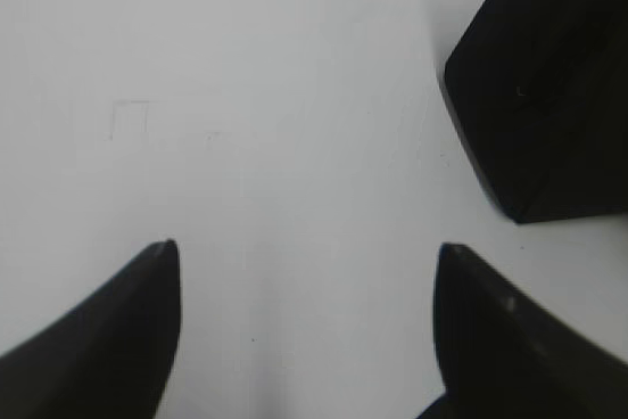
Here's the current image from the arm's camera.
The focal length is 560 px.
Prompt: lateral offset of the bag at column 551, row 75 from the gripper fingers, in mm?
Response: Approximately 132 millimeters right.

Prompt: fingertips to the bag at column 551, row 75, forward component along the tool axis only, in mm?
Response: 191 millimeters along the approach axis.

